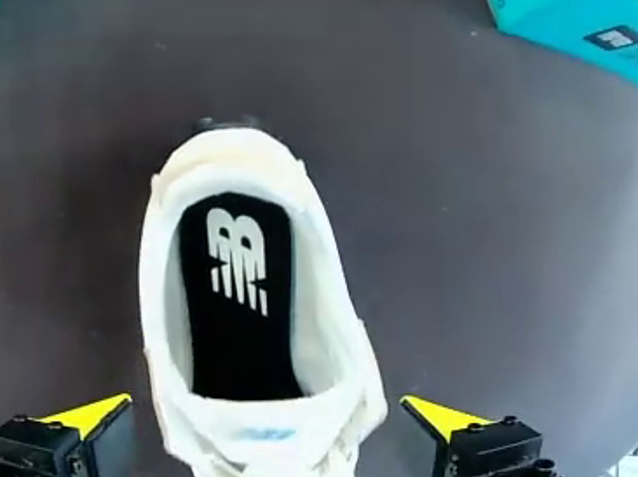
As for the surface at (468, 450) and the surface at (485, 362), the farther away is the surface at (485, 362).
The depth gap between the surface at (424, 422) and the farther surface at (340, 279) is 65mm.
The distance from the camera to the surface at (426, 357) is 271mm.
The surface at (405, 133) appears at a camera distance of 246mm.
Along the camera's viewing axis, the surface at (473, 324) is 279mm out.
